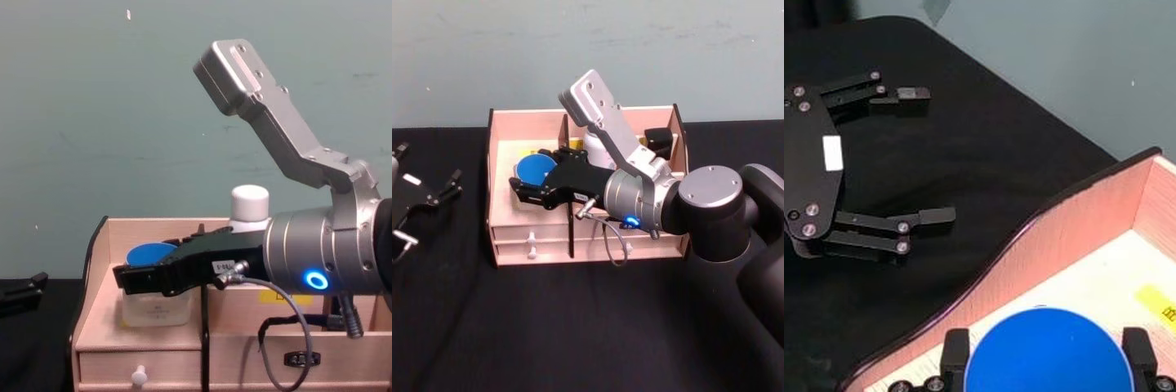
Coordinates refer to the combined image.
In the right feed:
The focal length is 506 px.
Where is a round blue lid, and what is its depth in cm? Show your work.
Position in the image: (1048, 385)
Endpoints: (966, 381), (1131, 379)
Apparent size = sqrt((1131 - 966)^2 + (381 - 379)^2) = 165 px
Physical size: about 4.5 cm
Depth = focal length * physical size / apparent size = 506 * 4.5 / 165 = 13.8 cm
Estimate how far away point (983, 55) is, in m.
0.624
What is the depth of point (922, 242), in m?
0.391
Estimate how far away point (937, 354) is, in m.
0.227
